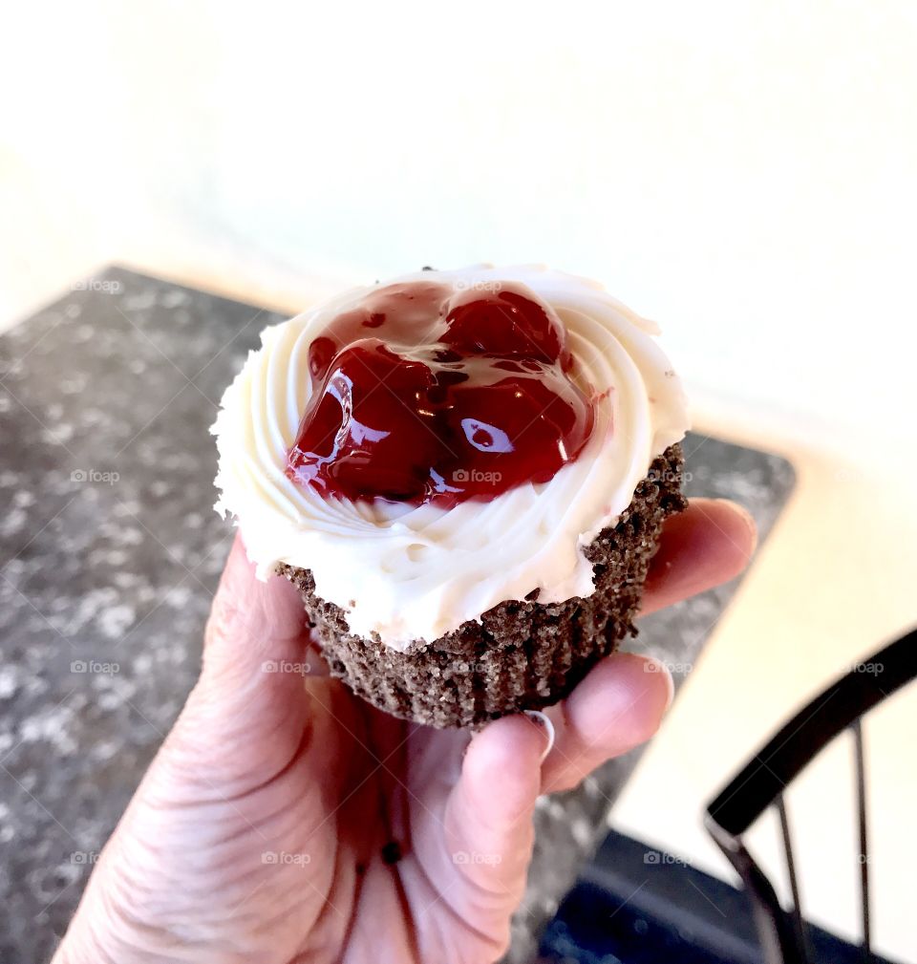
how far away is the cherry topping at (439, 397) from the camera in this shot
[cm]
19.7 cm.
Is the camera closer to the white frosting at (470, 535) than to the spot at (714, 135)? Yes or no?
Yes
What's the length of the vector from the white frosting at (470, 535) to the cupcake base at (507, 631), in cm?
Roughly 1.7 cm in a straight line.
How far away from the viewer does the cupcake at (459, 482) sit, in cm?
That's 20.0 cm.
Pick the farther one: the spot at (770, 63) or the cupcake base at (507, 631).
The spot at (770, 63) sits farther back.
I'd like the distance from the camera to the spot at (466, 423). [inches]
7.7 in or so.
